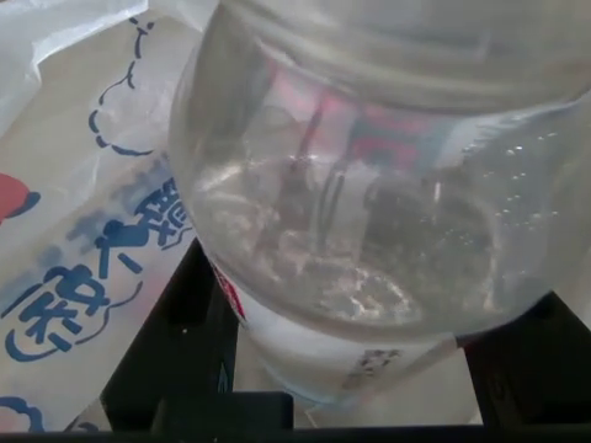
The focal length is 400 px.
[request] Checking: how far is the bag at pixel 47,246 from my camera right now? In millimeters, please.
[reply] 151 millimeters
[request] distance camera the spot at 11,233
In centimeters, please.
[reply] 14.4 centimeters
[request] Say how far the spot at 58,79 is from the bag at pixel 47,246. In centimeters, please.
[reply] 6.1 centimeters
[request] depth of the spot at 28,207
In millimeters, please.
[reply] 146 millimeters
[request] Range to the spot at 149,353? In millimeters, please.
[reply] 75 millimeters
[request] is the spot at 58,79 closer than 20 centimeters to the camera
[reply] yes
